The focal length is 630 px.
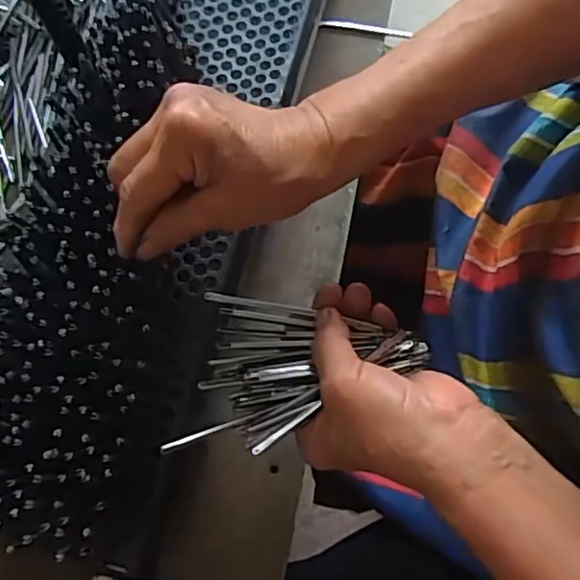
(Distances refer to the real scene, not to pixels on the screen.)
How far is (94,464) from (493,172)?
345mm

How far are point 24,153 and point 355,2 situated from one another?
307 millimetres

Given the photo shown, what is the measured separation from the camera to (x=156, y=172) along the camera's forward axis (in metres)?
0.295

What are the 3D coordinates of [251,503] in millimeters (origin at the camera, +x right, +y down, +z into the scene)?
(-26, 147, 443)

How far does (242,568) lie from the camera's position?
43.7cm

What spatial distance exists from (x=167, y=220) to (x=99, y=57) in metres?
0.139

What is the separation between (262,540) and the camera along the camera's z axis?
44.2 cm

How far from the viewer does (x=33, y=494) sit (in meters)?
0.330

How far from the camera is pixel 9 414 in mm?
338

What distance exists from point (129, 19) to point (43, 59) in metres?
0.158

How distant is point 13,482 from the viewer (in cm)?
33.2

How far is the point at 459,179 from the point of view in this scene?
1.573 feet

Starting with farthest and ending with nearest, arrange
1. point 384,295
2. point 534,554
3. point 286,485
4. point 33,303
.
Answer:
point 384,295 → point 286,485 → point 33,303 → point 534,554

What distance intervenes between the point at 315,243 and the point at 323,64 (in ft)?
0.527

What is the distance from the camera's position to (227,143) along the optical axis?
11.49 inches

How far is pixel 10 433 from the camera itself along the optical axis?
0.336 m

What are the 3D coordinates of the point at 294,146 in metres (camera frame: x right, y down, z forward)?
(0.002, -0.071, 0.305)

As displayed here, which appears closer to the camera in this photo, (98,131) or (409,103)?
(409,103)

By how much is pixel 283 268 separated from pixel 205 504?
0.175m

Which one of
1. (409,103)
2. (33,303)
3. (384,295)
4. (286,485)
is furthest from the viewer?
(384,295)

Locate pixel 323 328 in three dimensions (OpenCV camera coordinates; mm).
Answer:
(19, 21, 350)

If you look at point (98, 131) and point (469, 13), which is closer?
point (469, 13)
